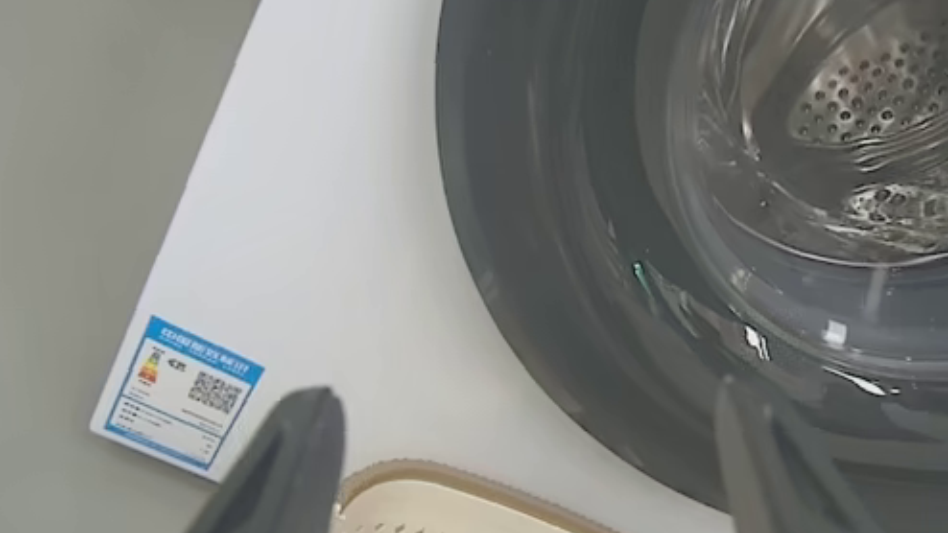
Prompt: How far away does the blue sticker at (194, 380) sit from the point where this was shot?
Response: ~53.4 centimeters

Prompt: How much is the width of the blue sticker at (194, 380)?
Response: ~6.5 centimeters

